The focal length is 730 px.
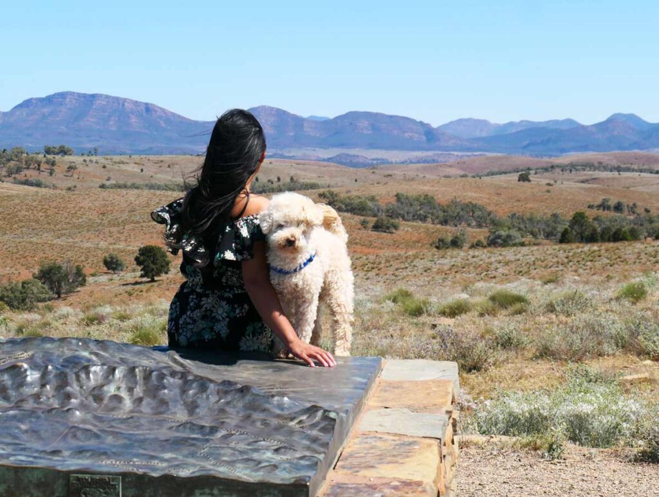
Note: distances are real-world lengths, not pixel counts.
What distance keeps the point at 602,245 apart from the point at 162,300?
1976cm

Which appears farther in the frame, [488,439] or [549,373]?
[549,373]

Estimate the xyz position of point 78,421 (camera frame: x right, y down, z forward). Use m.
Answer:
(-1.01, 0.70, 2.93)

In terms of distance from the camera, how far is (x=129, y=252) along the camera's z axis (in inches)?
1875

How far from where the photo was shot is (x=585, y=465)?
193 inches

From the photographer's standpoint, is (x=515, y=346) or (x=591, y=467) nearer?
(x=591, y=467)

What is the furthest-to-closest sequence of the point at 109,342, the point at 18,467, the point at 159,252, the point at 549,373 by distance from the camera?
the point at 159,252
the point at 549,373
the point at 109,342
the point at 18,467

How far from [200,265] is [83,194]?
2745 inches

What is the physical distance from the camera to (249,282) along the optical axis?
389 cm

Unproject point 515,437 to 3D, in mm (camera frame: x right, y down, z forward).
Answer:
(1405, 1430, 5500)

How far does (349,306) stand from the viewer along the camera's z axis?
4383 millimetres

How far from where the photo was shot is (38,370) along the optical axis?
3336 millimetres

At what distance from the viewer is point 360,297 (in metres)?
17.7

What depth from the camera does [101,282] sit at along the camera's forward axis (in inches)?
1437

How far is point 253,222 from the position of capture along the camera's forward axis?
3.90 meters

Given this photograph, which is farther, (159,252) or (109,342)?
(159,252)

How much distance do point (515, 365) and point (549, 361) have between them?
16.6 inches

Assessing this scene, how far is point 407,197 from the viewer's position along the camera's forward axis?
77125 mm

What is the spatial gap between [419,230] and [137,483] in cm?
5799

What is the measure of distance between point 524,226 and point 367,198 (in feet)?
65.9

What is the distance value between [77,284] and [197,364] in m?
33.0

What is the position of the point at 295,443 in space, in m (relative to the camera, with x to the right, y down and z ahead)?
(-0.13, 0.74, 2.78)

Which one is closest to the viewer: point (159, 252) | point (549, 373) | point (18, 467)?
point (18, 467)
